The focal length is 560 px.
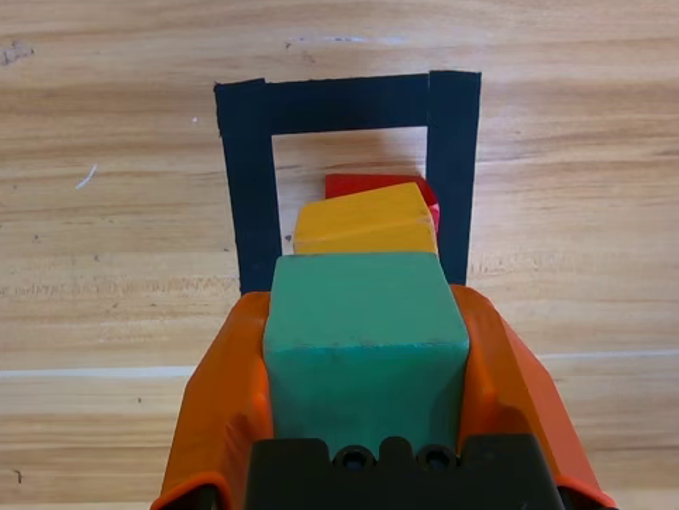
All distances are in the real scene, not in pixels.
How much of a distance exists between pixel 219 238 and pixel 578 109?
0.511 ft

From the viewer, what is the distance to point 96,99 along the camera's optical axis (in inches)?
8.57

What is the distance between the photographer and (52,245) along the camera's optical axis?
242mm

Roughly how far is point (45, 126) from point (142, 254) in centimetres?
6.5

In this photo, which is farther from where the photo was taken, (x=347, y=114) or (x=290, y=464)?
(x=347, y=114)

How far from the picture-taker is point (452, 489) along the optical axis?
0.239 ft

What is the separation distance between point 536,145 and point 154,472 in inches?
9.96

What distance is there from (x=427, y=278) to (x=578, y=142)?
130 mm

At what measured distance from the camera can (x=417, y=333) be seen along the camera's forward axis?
0.116 meters

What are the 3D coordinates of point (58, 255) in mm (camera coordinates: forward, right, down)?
(244, -126, 0)

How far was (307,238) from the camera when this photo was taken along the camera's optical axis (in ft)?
0.548

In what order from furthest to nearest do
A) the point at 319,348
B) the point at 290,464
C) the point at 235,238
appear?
the point at 235,238, the point at 319,348, the point at 290,464

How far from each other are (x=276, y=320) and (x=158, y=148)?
13.4cm

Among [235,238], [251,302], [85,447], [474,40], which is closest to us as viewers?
[251,302]

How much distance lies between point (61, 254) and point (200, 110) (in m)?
0.093

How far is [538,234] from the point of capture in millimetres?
242

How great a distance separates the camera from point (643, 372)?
27.2 cm

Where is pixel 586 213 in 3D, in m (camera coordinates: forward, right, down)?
(0.239, 0.105, -0.018)

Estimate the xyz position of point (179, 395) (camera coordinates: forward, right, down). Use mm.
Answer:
(275, -81, 71)

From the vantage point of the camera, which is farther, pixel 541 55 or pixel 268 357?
pixel 541 55

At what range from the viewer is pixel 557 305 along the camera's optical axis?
257 millimetres

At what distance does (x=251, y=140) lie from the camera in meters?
0.225

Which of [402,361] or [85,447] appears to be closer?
[402,361]
